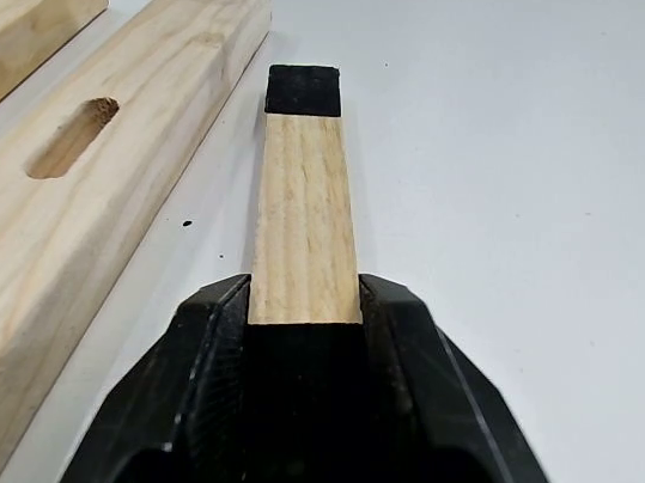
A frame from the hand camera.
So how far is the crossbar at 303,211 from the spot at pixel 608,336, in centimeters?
9.7 centimeters.

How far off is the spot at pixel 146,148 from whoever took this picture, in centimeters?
10.6 centimeters.

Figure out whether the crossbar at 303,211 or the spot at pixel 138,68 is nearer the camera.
The crossbar at 303,211.

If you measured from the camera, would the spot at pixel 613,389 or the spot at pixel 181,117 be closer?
The spot at pixel 613,389.

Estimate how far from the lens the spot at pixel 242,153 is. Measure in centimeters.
14.1 centimeters.

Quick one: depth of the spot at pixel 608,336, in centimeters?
10.9 centimeters.

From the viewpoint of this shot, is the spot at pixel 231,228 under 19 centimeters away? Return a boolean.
True

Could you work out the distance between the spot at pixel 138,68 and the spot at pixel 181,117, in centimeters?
2.7 centimeters.

